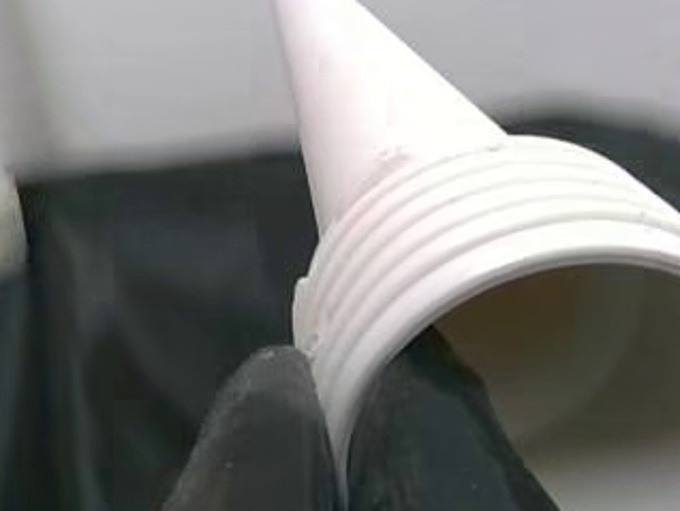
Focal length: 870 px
Give me the range from the camera to pixel (574, 219).
a: 228 mm b: 385 mm c: 80 mm d: 135 mm
-> c
Give me the range from the camera to pixel (95, 114).
a: 2585 mm b: 553 mm c: 1195 mm
-> b
Give me the range from the camera to pixel (418, 475).
a: 16 mm b: 66 mm c: 33 mm
-> b
Give me the range from the camera to pixel (24, 486).
a: 164 mm b: 266 mm
-> b
Give me the range from the camera to pixel (317, 377).
a: 335 mm b: 165 mm c: 81 mm d: 40 mm
-> c
Give me the range from the camera to pixel (264, 447).
a: 129 mm b: 66 mm
-> b
Camera-to-pixel (422, 345) range?
a: 37 mm b: 25 mm c: 54 mm d: 79 mm
-> d
